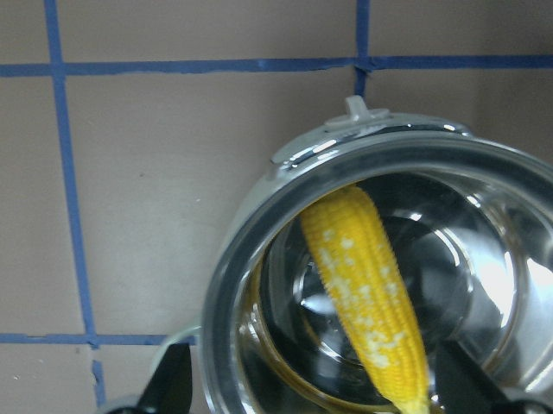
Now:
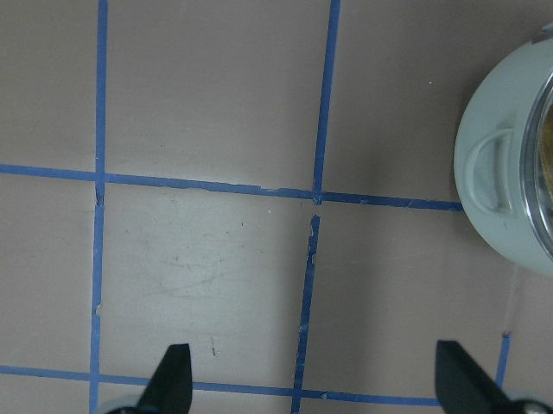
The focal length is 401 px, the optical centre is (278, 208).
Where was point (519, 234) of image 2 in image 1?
out of view
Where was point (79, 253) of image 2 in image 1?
out of view
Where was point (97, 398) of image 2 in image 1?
out of view
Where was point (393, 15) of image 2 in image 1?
[136, 123]
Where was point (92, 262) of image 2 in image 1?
out of view
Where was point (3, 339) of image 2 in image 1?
out of view
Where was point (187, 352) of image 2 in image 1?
on the gripper
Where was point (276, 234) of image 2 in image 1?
[52, 384]
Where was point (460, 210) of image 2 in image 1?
hidden
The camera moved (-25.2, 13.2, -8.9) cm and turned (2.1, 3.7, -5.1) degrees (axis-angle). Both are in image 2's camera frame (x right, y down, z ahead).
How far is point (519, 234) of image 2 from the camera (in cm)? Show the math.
In image 1: out of view, so can't triangulate
Depth ≈ 32.6 cm
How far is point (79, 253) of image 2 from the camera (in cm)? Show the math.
In image 1: out of view, so can't triangulate
Depth ≈ 45.0 cm
